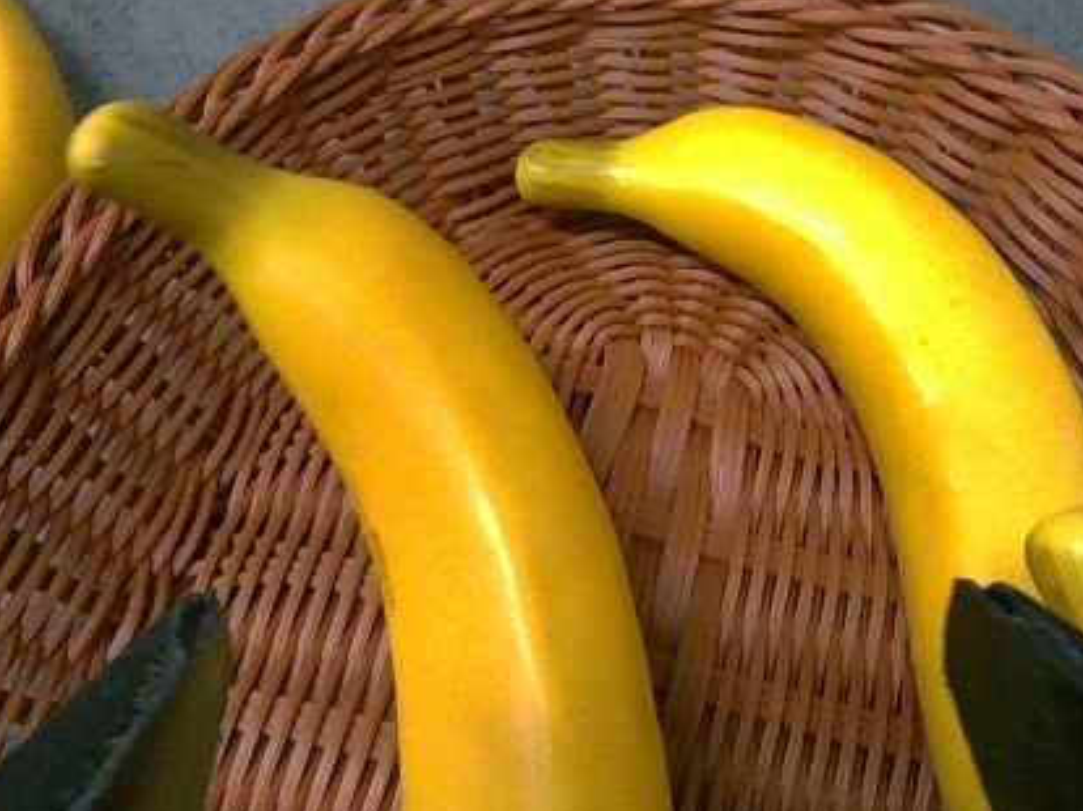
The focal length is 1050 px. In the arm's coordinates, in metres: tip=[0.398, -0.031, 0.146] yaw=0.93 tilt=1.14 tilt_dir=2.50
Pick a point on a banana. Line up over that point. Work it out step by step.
Banana: pixel (446, 527)
Spot straight below the gripper: (525, 760)
Offset right in the picture ~ -0.012 m
Offset up in the picture ~ 0.032 m
Picture right, in the arm's axes = (cos(yaw), sin(yaw)) = (cos(0.93), sin(0.93)) = (0.598, 0.802)
Picture up, in the arm's axes = (-sin(yaw), cos(yaw)) = (-0.802, 0.598)
Move = offset right * picture right + offset up * picture up = -0.012 * (0.598, 0.802) + 0.032 * (-0.802, 0.598) = (-0.033, 0.010) m
Target = tip + move = (0.398, -0.031) + (-0.033, 0.010) = (0.365, -0.021) m
Distance to move = sqrt((-0.033)**2 + 0.010**2) = 0.034 m
Lined up before the move (within 0.02 m)? 0.034 >= 0.02, so no
